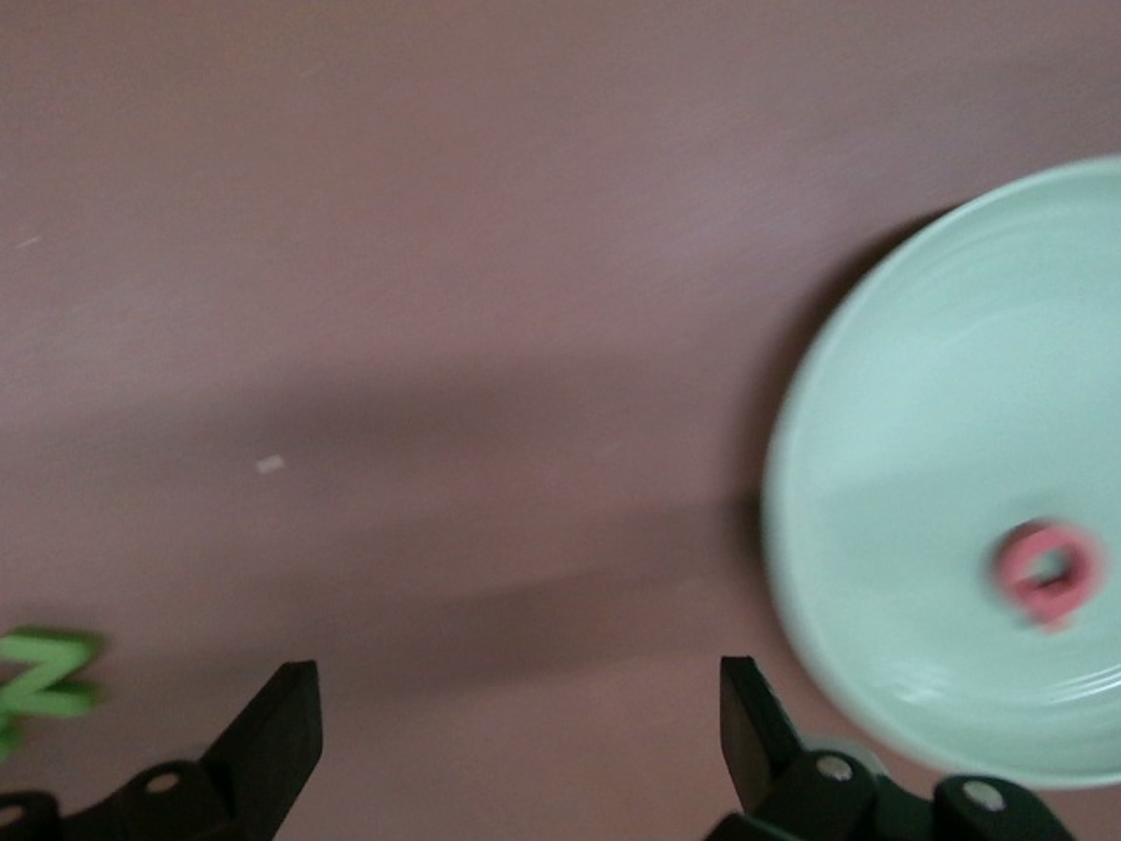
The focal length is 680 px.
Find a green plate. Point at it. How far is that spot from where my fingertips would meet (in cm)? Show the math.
Where the fingertips would meet: pixel (519, 670), depth ≈ 16.4 cm
Green plate: pixel (951, 416), depth ≈ 22.5 cm
Ahead = object depth - fingertip depth = 22.5 - 16.4 = 6.1 cm
Right of the fingertips ≈ 14.0 cm
Down from the fingertips ≈ -6.2 cm
Total distance = √(ahead² + right² + down²) = √(6.1² + 14.0² + (-6.2)²) = 16.5 cm
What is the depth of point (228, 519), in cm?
24.1
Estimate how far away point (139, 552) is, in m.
0.244
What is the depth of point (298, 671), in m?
0.139
